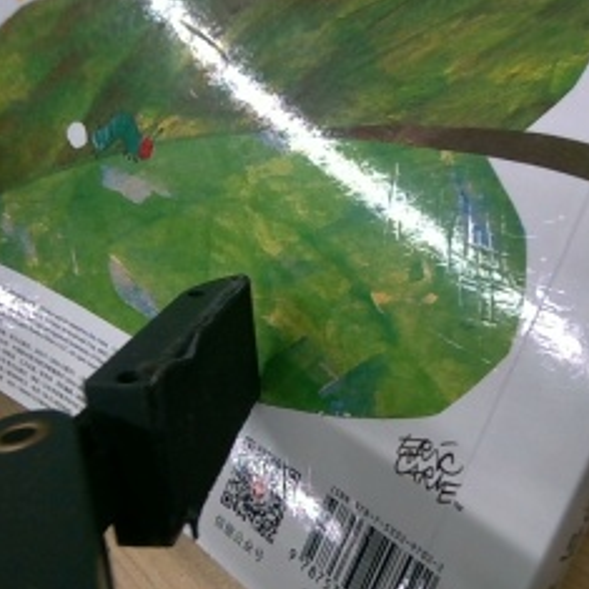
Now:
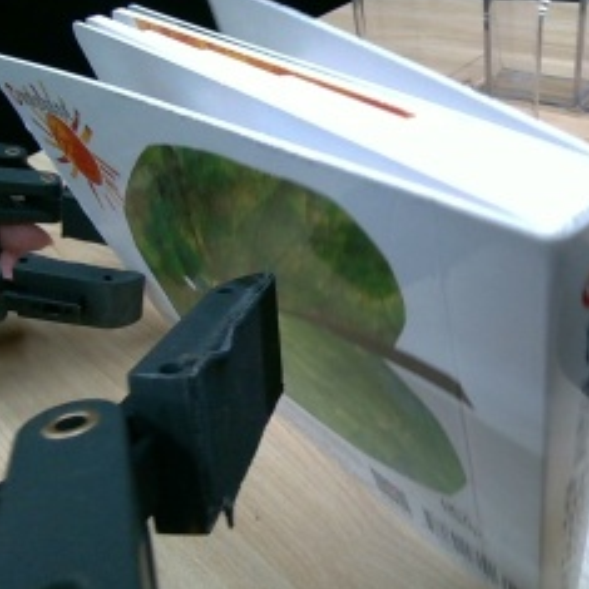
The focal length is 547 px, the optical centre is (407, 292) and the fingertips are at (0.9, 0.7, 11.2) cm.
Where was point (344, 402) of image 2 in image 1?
[317, 281]
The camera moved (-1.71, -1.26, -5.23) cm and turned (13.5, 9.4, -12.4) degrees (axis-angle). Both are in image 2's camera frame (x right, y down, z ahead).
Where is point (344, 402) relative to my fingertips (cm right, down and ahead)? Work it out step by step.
Same point in image 1: (317, 281)
Lens distortion: small
Corrected for the turn = (317, 281) rotated by (-13.5, -9.4, 12.4) degrees = (209, 383)
Disparity in x = 209 - 344 = -135 px
Pixels from centre = 209 - 407 = -198 px
Depth = (focal length * move right - pixels from centre * move ahead) / disparity = (547 * (-1.71) - (-198) * (-5.23)) / (-135) = (-935.37 - 1035.54) / (-135) = -1970.91 / (-135) = 14.6 cm
Right of the camera = (x - centre x) * depth / focal length = (344 - 407) * 14.6 / 547 = -1.7 cm
Down from the camera = (y - centre y) * depth / focal length = (402 - 292) * 14.6 / 547 = 2.9 cm
From the fingertips = (right, down, depth) - fingertips = (-1.7, 2.9, 14.6) - (0.9, 0.7, 11.2) = (-2.6, 2.2, 3.4) cm
Is that point where the fingertips would close? no
